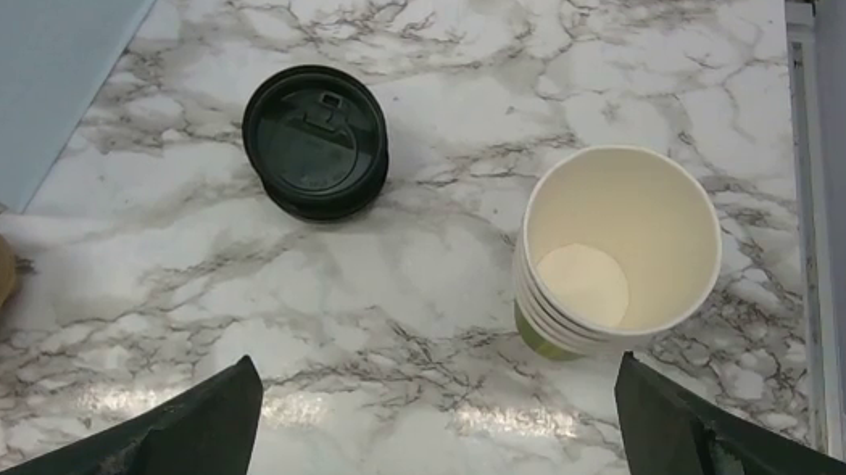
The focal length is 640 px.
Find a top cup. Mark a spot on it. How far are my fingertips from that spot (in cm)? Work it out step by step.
Where the fingertips would meet: at (436, 378), depth ≈ 14.9 cm
Top cup: at (621, 247), depth ≈ 36.3 cm
Forward = object depth - fingertip depth = 36.3 - 14.9 = 21.4 cm
Right of the fingertips ≈ 9.7 cm
Down from the fingertips ≈ -4.7 cm
Straight-line distance = sqrt(forward^2 + right^2 + down^2) = sqrt(21.4^2 + 9.7^2 + (-4.7)^2) = 24.0 cm
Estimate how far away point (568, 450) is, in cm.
42.7
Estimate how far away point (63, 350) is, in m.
0.437
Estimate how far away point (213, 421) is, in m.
0.122
